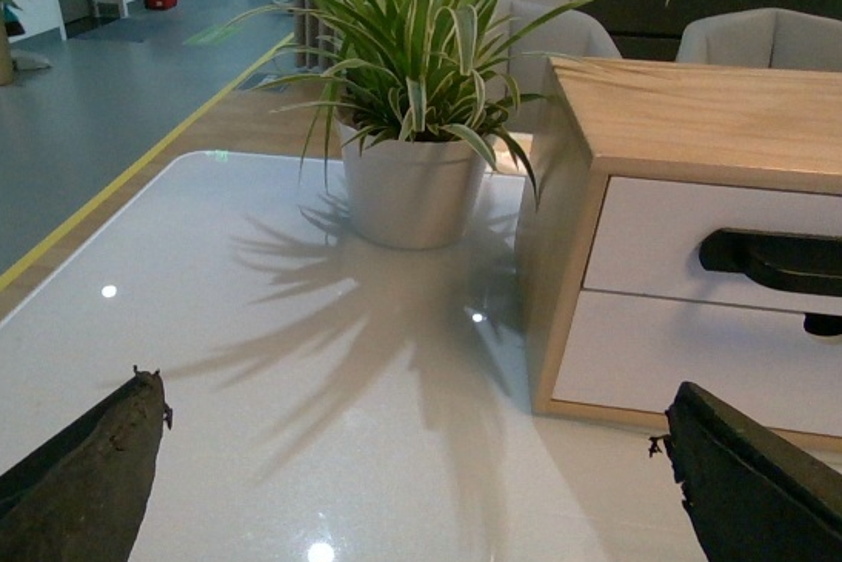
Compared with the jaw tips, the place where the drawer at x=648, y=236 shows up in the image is higher.
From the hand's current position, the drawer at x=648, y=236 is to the right.
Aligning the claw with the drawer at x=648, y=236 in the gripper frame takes 17.0 centimetres to the right and 9.9 centimetres down.
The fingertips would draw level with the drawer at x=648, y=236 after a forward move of 25.3 centimetres.
